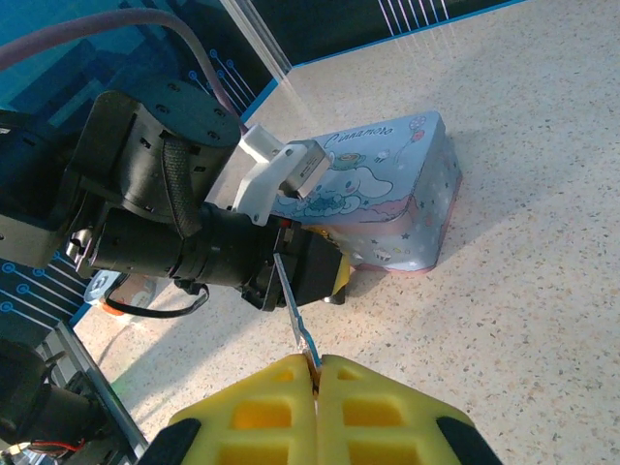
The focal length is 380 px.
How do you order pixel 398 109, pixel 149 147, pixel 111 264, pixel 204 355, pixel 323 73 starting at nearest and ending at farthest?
pixel 149 147
pixel 111 264
pixel 204 355
pixel 398 109
pixel 323 73

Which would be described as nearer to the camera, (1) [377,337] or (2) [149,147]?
(2) [149,147]

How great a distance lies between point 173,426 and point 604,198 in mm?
331

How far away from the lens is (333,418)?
0.064 m

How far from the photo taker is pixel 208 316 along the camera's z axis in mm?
456

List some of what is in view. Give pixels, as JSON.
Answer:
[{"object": "key", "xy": [293, 303]}]

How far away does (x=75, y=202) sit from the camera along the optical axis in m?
0.193

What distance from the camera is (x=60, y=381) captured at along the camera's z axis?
21.79 inches

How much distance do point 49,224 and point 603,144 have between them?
395 millimetres

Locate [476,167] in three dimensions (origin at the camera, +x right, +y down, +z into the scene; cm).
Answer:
(16.2, -6.8, 37.1)

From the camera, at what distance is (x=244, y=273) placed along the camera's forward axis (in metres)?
0.270

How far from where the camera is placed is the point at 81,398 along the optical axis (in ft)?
1.438

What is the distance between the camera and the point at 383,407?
0.072 meters

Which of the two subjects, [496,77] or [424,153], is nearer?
[424,153]

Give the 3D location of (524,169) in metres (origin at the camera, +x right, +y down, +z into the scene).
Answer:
(0.191, -0.060, 0.337)

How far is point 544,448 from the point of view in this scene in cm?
21.0

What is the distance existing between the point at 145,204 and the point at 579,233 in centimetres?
29.3

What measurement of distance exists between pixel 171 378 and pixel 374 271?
10.08 inches
